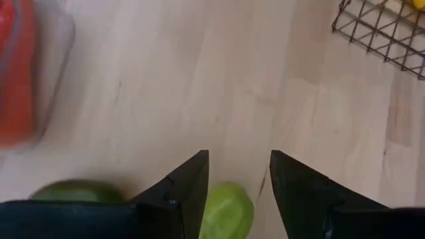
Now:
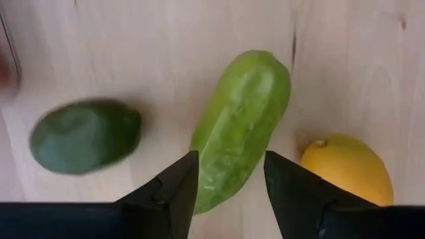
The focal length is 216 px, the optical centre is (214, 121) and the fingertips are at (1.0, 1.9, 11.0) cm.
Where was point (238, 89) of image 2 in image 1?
[214, 213]
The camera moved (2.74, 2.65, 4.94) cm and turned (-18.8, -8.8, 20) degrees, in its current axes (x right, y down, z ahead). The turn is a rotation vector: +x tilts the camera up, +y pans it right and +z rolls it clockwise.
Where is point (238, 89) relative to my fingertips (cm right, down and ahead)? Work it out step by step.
Match in image 1: (214, 213)
Lens distortion: small
Without the rotation = (214, 213) rotated by (18.8, 8.8, -20) degrees = (264, 129)
Parallax in y = 129 - 89 = 40 px
Pixels from centre = 129 - 121 = 8 px
Depth = (focal length * move down - pixels from centre * move ahead) / parallax = (216 * 2.65 - 8 * 4.94) / 40 = (572.4 - 39.52) / 40 = 532.88 / 40 = 13.3 cm
Right of the camera = (x - centre x) * depth / focal length = (238 - 214) * 13.3 / 216 = 1.5 cm
Down from the camera = (y - centre y) * depth / focal length = (89 - 121) * 13.3 / 216 = -2.0 cm
From the fingertips = (right, down, depth) - fingertips = (1.5, -2.0, 13.3) - (1.0, 1.9, 11.0) = (0.5, -3.9, 2.3) cm
Between the fingers? no
